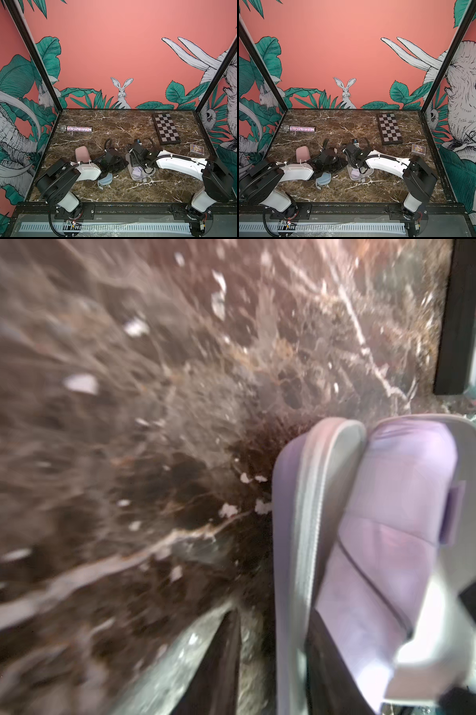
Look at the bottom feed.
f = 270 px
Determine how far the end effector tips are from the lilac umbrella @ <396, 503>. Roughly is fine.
7cm
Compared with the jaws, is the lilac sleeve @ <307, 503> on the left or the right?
right
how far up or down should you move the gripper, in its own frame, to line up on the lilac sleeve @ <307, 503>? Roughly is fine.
up 4cm
